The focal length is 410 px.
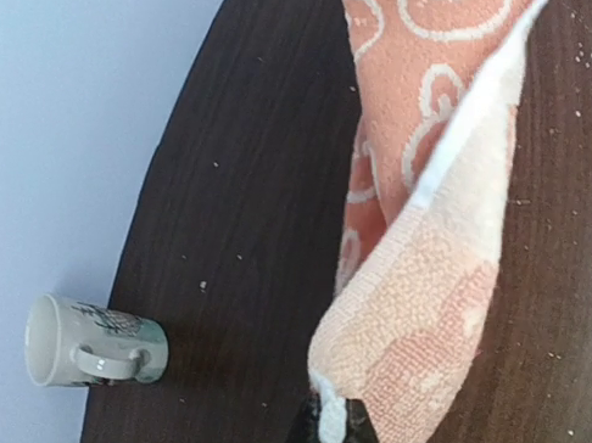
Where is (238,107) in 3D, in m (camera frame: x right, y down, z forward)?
(-0.070, -0.135, 0.473)

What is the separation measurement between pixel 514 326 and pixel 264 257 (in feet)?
0.753

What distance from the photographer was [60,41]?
405 mm

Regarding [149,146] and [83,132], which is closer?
[83,132]

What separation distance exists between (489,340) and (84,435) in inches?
21.21

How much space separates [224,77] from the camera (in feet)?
1.663

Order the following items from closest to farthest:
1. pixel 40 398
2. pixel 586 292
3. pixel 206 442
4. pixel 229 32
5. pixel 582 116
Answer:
pixel 586 292, pixel 582 116, pixel 206 442, pixel 40 398, pixel 229 32

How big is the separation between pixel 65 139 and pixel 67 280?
0.176m

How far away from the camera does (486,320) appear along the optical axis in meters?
0.263

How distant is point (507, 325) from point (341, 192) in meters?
0.180

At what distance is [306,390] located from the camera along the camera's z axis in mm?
325

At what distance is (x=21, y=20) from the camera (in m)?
0.359

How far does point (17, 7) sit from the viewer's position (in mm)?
351

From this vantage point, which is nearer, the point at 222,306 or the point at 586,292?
the point at 586,292

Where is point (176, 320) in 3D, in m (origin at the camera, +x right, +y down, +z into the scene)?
(-0.133, 0.109, 0.431)

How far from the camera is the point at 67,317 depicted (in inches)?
13.03

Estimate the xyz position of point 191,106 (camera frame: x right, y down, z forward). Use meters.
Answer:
(-0.143, -0.154, 0.530)

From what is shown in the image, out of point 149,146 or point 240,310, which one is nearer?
point 240,310

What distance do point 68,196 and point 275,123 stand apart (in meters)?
0.272

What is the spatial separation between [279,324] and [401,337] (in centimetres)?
26.7

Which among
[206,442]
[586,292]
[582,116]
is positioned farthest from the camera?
[206,442]

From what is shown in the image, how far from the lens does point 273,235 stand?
1.274 feet

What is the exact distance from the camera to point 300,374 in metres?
0.333
